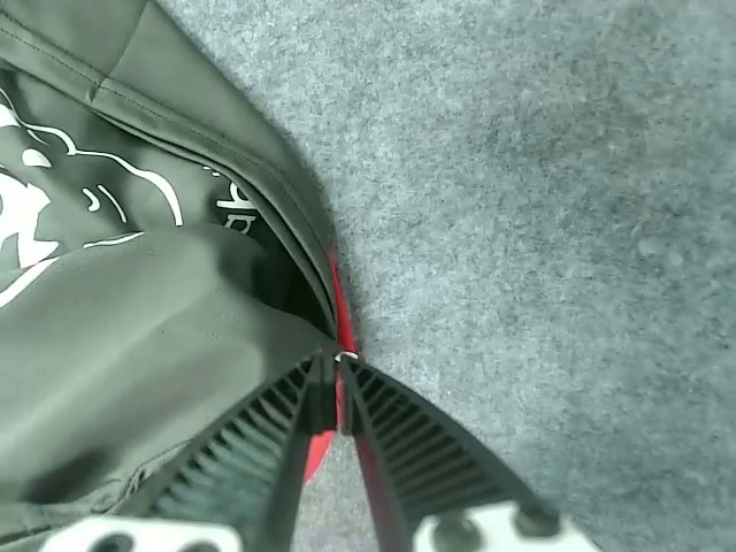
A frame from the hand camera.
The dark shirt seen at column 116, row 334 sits 18.3 cm from the camera.
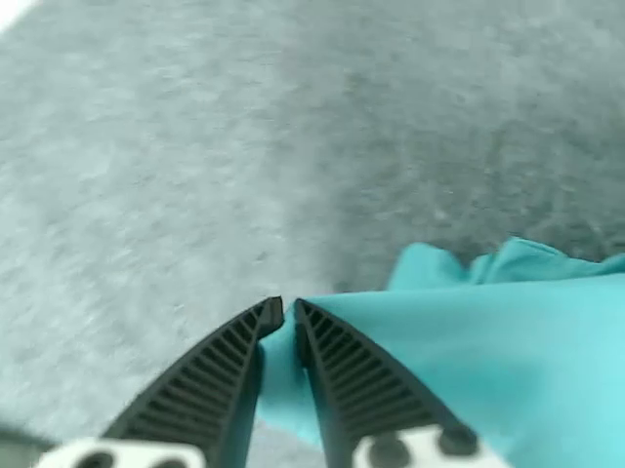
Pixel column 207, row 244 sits 27.5 cm from the camera.
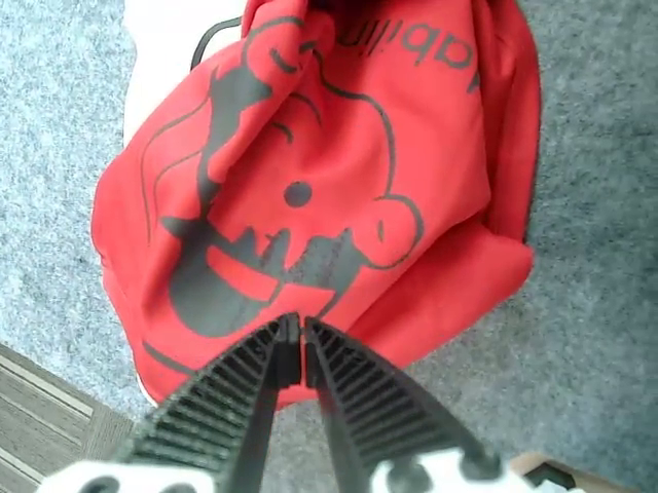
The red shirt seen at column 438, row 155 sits 16.7 cm from the camera.
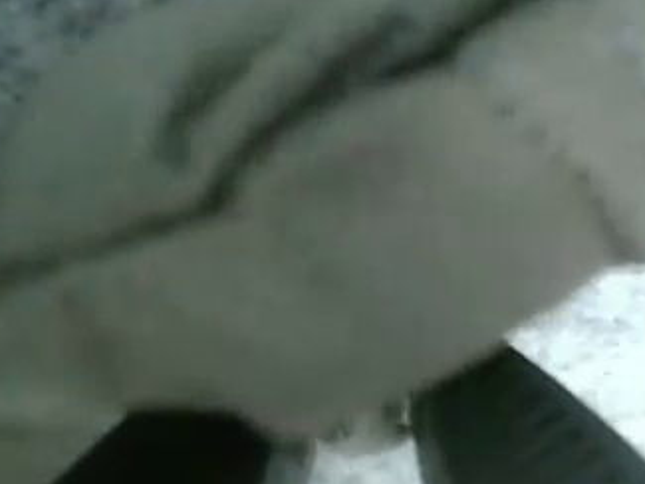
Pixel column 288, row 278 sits 9.9 cm from the camera.
